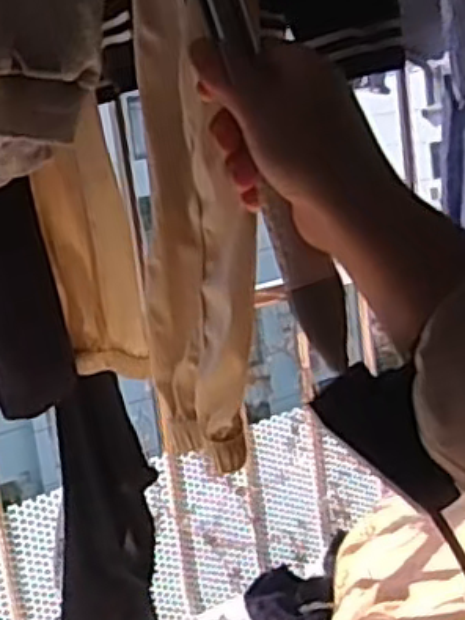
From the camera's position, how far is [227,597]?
4.181ft

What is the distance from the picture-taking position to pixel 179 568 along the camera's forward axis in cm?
123.0

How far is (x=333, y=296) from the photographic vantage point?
1.427 feet

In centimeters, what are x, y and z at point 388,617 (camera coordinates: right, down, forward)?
(15.2, 29.9, 88.0)

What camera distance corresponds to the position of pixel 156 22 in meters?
0.610

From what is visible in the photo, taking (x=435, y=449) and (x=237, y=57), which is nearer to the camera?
(x=435, y=449)

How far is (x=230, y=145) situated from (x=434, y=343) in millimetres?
144

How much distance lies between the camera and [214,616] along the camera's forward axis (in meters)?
1.261

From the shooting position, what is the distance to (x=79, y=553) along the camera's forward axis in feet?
3.322

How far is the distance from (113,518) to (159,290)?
0.457m

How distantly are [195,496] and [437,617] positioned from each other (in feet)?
1.452

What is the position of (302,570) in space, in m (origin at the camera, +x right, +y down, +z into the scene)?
(0.103, 0.382, 1.327)

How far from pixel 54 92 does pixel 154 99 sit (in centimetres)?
10.9

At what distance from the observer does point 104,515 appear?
1.024 metres

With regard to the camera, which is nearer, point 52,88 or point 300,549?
point 52,88

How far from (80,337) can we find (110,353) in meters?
0.036

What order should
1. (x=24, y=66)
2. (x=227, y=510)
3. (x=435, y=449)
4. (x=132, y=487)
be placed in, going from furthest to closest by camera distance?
(x=227, y=510)
(x=132, y=487)
(x=24, y=66)
(x=435, y=449)

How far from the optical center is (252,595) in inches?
50.89

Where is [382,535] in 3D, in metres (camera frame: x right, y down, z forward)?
(0.195, 0.294, 1.177)

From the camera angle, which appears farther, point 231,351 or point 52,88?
point 231,351

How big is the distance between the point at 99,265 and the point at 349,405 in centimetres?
58.0

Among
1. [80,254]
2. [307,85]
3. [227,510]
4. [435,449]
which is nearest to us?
[435,449]

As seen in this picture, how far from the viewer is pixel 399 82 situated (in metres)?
1.387
